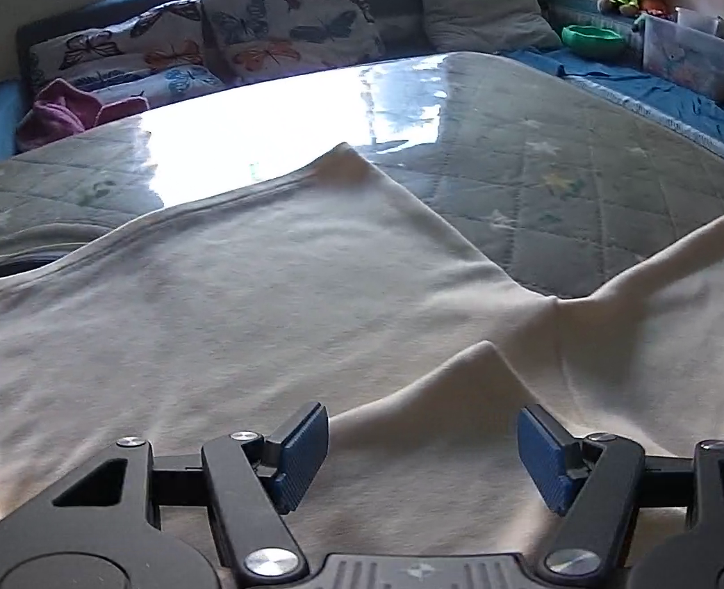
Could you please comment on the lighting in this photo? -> Bright light reflects strongly off the far part of the table, while the rest of the room is fairly dim.
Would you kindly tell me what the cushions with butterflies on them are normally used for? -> Resting or leaning on comfortably
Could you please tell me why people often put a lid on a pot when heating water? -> A lid keeps heat in, so the water boils sooner.
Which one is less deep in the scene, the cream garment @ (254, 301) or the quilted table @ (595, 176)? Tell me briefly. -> I'd say the cream garment.
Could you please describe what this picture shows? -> A gripper with two blue-padded fingers is held over cream fabric spread on a table with a shiny quilted-pattern surface, with cushions and seating in the background.
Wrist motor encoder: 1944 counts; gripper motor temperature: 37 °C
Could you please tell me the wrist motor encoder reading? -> The wrist motor encoder reads 1944 counts.
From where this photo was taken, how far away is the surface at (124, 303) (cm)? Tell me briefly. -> About 24.8 cm from the camera.
